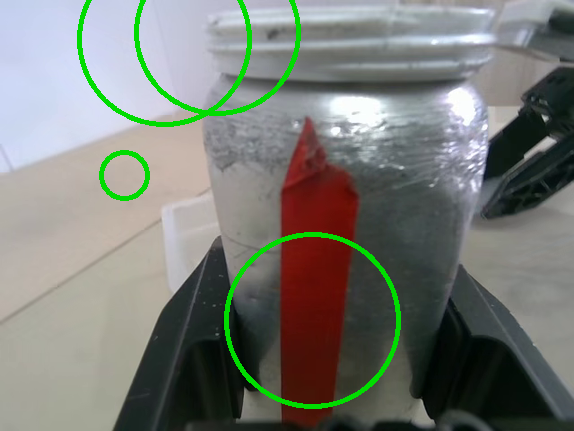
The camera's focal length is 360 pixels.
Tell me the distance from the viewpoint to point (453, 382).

Approximately 6.4 centimetres.

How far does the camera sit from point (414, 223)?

Roughly 5.4 centimetres.

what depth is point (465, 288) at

Roughly 6.9 centimetres.

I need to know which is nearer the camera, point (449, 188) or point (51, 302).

That would be point (449, 188).

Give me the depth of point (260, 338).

6.4 centimetres or so.

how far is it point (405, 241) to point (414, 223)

roughly 0.3 centimetres

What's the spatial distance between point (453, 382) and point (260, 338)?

The distance is about 3.6 centimetres.

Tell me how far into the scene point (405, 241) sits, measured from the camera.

Close to 5.4 centimetres.

